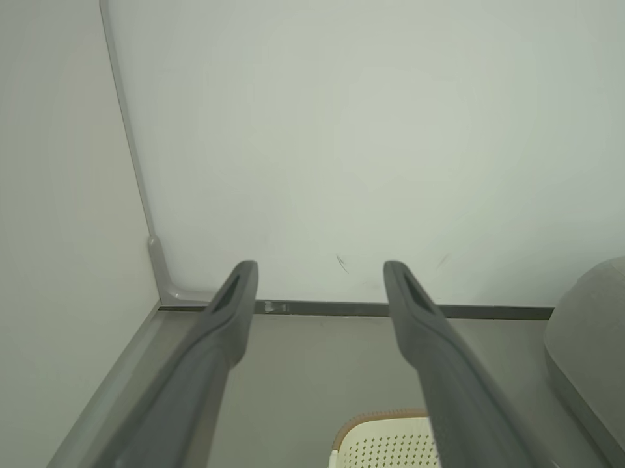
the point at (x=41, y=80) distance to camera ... 20.5 in
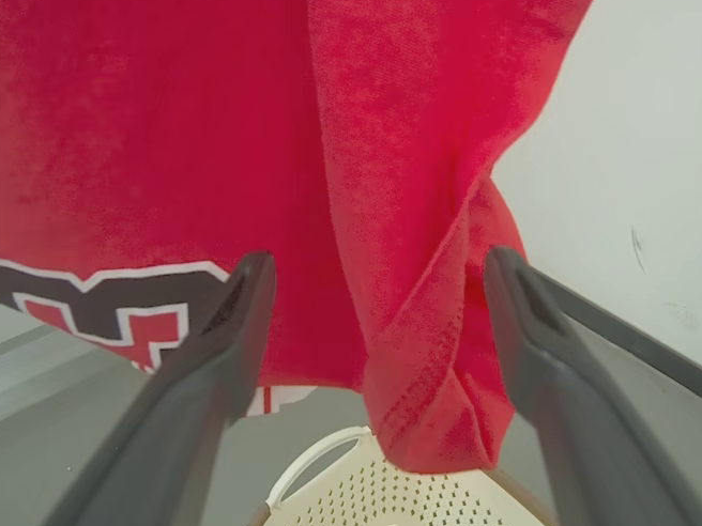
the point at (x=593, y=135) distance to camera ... 30.3 in
